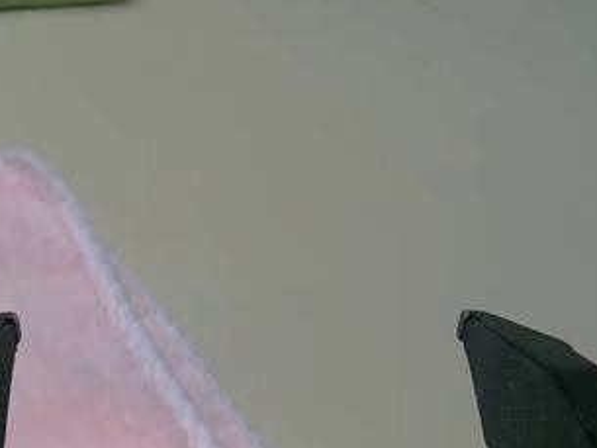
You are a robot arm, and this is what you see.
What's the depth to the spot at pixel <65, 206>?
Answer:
That's 32.2 centimeters.
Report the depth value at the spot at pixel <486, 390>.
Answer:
It's 12.2 centimeters away.
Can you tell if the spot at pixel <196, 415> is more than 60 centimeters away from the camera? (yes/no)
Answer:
no
